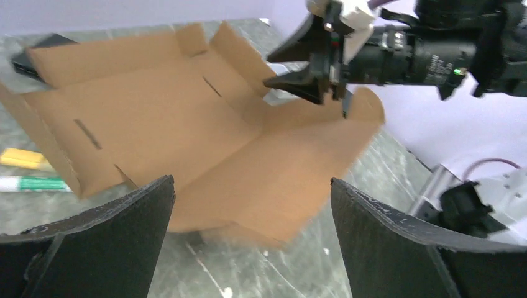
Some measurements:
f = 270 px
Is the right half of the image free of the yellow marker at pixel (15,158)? yes
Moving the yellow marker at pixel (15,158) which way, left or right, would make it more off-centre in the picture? left
